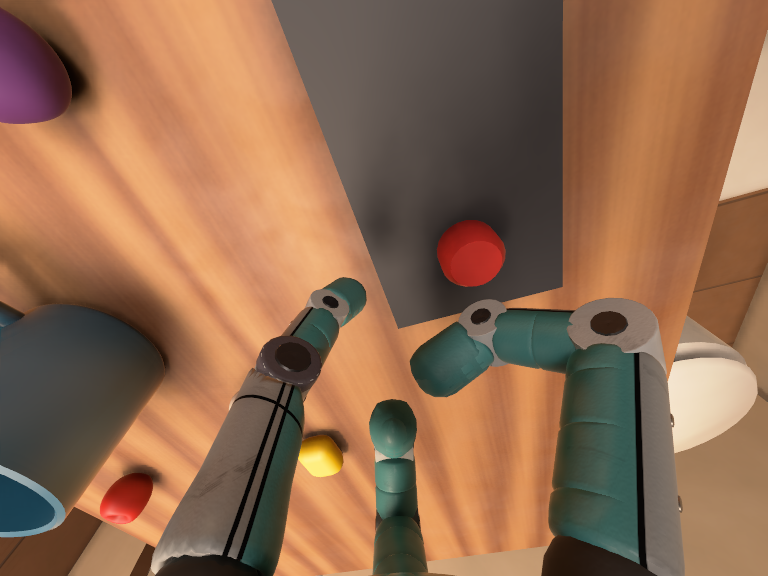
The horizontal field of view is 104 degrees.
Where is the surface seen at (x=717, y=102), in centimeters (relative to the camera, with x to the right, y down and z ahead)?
(13.4, -7.5, 12.1)

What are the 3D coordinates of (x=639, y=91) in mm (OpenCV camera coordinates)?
(101, -77, 118)

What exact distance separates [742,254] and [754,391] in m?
0.786

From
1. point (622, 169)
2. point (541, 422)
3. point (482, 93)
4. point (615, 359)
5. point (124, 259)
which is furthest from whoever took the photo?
point (541, 422)

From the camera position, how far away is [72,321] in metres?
0.156

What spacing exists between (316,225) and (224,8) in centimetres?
8.2

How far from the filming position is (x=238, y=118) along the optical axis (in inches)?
4.78

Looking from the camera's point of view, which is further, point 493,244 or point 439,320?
point 439,320

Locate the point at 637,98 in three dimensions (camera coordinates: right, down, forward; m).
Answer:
(0.101, -0.075, 0.120)

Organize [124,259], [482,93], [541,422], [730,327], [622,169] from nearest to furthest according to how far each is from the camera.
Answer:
[482,93] < [622,169] < [124,259] < [541,422] < [730,327]

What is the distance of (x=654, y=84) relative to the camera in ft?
0.385

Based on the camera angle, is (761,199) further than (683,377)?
Yes

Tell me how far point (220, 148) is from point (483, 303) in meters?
0.124

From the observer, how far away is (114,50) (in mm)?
109

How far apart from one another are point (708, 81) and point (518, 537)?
0.452 meters

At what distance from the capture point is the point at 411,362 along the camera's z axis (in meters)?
0.086

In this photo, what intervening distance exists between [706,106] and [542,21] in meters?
0.082

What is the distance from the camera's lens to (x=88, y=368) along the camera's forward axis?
14.7 centimetres

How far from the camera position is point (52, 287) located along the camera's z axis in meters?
0.163

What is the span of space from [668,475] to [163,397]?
26.6cm

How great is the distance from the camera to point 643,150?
130 millimetres

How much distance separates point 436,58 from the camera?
0.106 metres

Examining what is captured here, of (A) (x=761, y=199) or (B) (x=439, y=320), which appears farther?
(A) (x=761, y=199)
